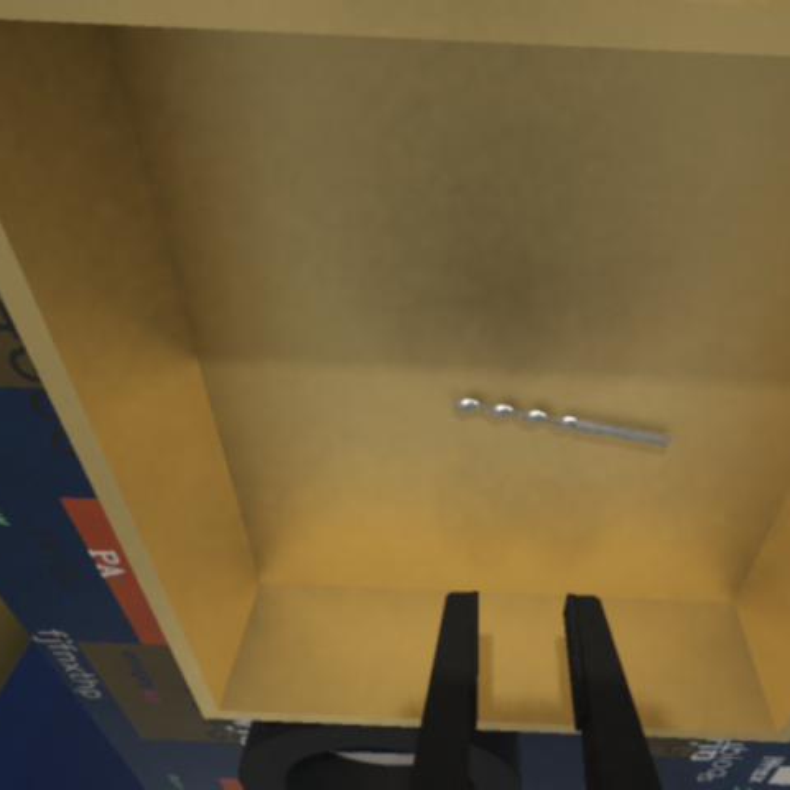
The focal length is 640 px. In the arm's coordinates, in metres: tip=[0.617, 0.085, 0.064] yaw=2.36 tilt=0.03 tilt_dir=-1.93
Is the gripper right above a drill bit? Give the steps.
Drill bit: at (566, 422)
Spot straight below the gripper: (516, 459)
Error right in the image ~ 0.011 m
Error up in the image ~ 0.015 m
Image right, in the arm's axes = (cos(yaw), sin(yaw)) = (cos(2.36), sin(2.36)) = (-0.710, 0.704)
Image up, in the arm's axes = (-sin(yaw), cos(yaw)) = (-0.704, -0.710)
Move = error right * image right + error up * image up = 0.011 * (-0.710, 0.704) + 0.015 * (-0.704, -0.710) = (-0.018, -0.003) m
Goal = tip + move = (0.617, 0.085) + (-0.018, -0.003) = (0.599, 0.082) m
Length of the move = sqrt((-0.018)**2 + (-0.003)**2) = 0.018 m
Lined up (within 0.02 m)? 0.018 < 0.02, so yes
